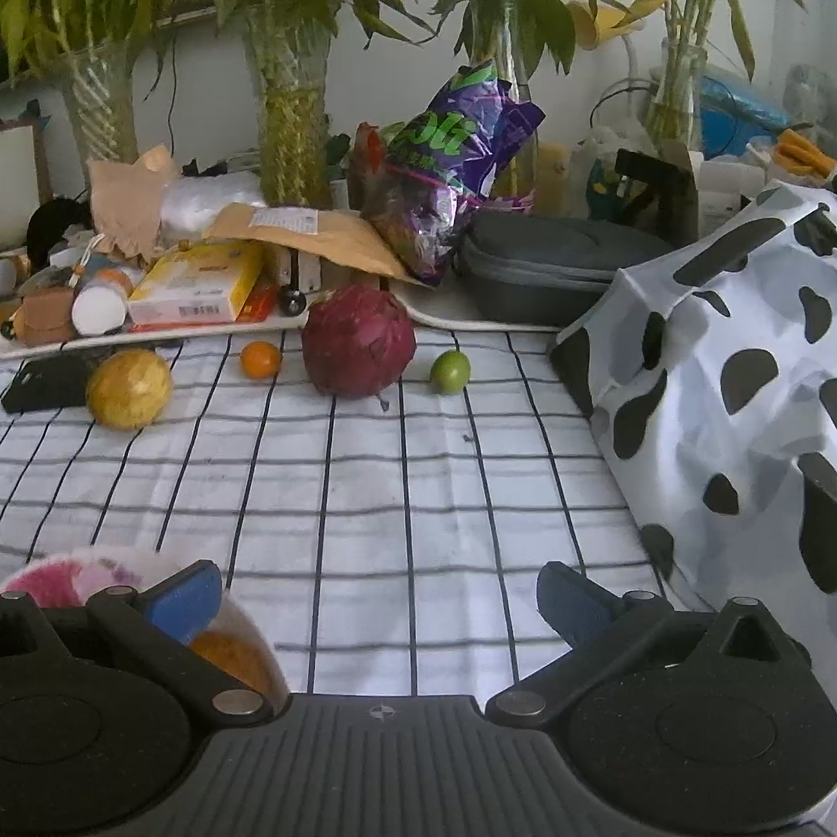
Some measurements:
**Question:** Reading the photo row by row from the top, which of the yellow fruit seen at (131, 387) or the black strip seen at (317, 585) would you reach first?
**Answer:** The yellow fruit.

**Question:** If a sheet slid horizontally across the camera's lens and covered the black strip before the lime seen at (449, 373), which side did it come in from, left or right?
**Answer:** Left.

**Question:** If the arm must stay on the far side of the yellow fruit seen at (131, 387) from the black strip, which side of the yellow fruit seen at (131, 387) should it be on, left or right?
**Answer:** Left.

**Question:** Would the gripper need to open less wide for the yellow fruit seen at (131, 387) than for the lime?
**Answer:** No.

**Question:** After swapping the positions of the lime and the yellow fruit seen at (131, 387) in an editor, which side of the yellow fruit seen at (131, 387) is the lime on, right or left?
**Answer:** Left.

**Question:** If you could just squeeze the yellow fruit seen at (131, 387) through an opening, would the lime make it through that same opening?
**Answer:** Yes.

